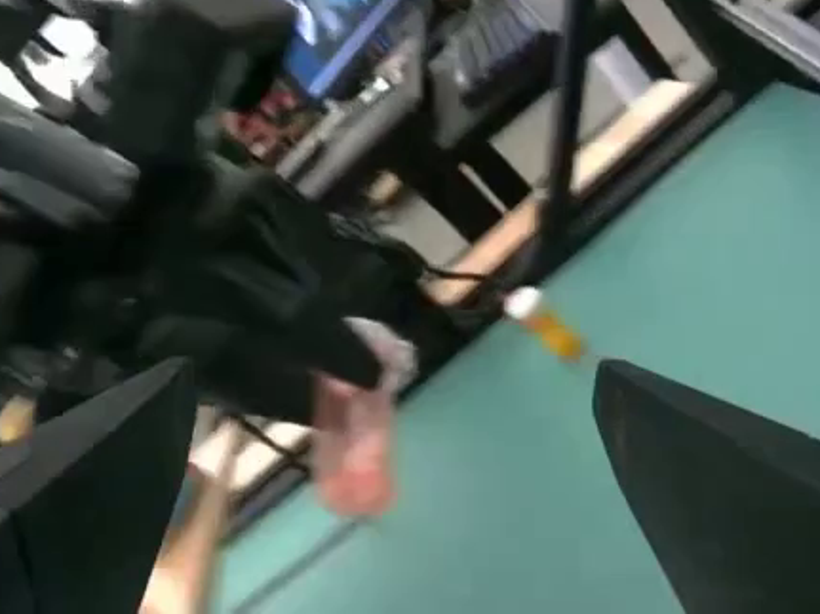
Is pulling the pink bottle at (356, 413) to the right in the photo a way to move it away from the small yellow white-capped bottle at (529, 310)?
no
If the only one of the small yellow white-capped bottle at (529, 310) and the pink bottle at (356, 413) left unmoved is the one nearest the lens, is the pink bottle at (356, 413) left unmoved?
yes
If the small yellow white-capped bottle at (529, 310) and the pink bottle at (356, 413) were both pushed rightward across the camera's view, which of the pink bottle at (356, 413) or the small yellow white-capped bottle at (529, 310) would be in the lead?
the small yellow white-capped bottle
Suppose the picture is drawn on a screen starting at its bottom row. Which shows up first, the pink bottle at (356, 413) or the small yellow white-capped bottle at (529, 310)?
the pink bottle
